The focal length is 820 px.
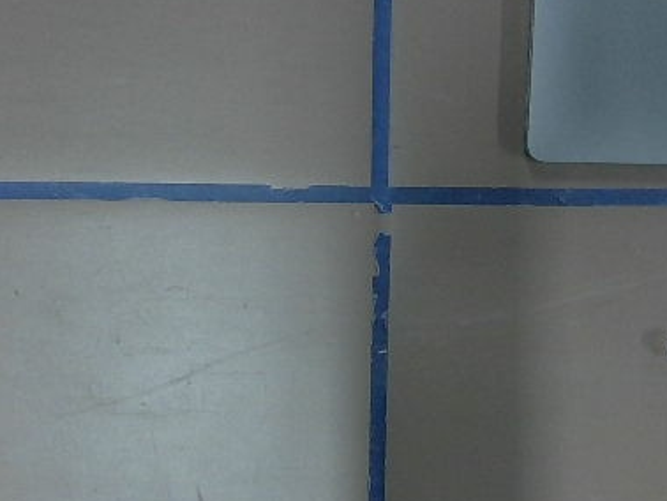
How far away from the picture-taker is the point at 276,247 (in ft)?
1.55

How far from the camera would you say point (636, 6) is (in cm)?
45.2

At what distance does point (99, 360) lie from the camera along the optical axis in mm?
478

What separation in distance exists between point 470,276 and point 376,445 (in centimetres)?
11.5

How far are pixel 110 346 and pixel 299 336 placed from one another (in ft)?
0.36

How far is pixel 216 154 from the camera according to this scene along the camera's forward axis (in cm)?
46.6

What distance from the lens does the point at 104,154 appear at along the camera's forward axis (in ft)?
1.53

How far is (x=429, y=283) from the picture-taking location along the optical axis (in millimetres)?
474

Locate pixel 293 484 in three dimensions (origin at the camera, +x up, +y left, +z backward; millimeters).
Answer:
(-141, 24, -486)

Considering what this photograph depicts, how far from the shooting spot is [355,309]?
1.560 feet

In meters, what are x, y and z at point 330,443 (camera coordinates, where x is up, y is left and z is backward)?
(-0.116, 0.002, -0.483)

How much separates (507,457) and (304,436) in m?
0.12

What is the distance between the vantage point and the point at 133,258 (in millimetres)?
472

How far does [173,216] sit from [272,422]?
0.441ft

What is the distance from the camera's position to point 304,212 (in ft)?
1.54

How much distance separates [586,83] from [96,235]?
0.950ft

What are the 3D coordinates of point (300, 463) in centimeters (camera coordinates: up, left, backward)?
(-12.8, 2.0, -48.5)

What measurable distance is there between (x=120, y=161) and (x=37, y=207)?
0.179 feet
